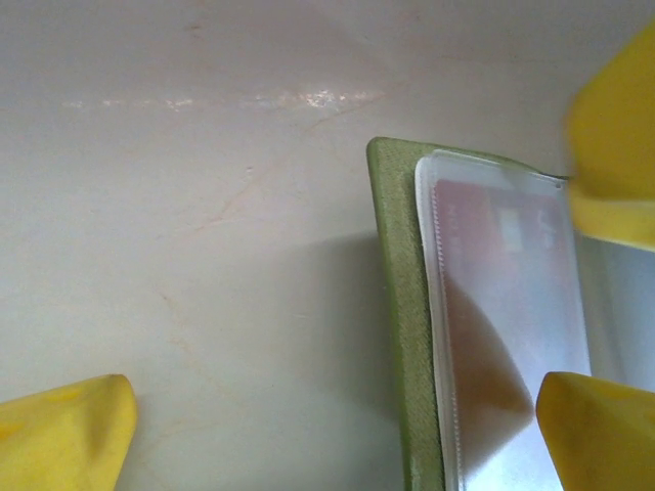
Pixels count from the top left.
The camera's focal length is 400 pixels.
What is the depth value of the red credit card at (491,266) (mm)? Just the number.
114

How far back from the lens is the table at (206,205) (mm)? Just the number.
112

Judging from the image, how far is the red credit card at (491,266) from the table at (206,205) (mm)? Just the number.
82

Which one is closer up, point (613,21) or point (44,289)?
point (44,289)

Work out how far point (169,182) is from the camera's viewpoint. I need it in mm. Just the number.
111

